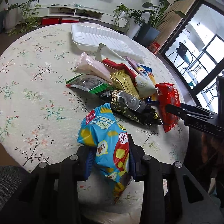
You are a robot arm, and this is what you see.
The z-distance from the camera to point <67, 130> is 140 mm.
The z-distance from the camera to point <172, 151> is 189 mm.
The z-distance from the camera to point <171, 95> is 209 mm.
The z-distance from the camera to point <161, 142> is 193 mm.
